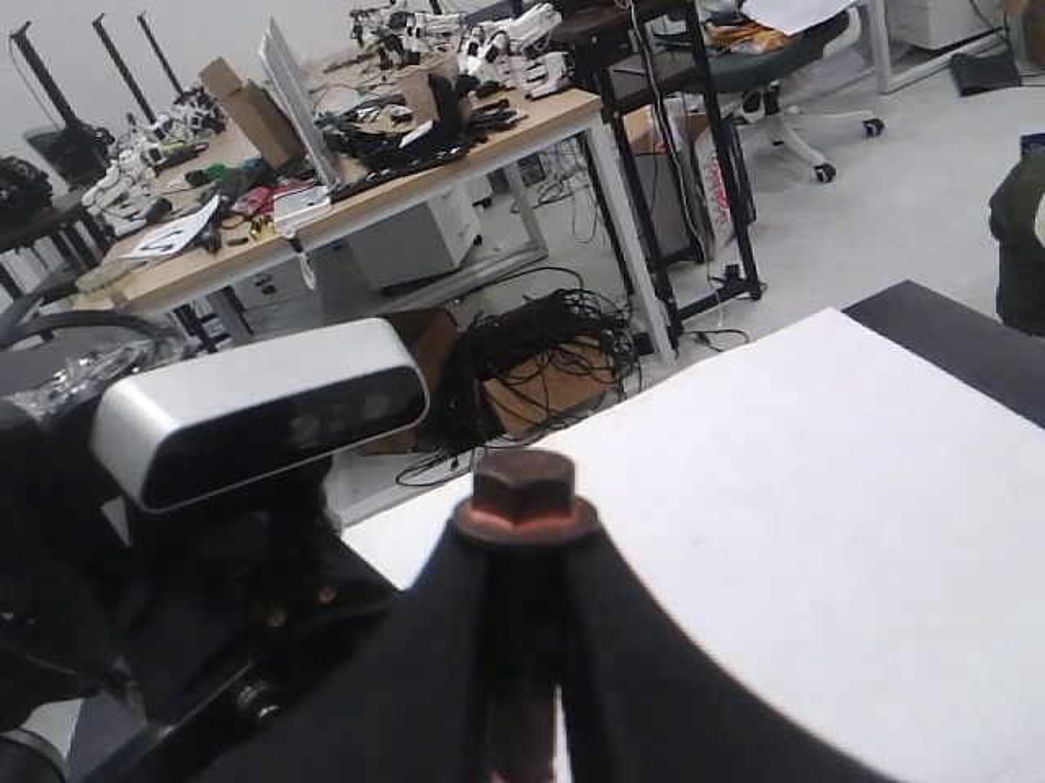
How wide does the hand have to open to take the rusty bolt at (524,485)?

roughly 0.5 in

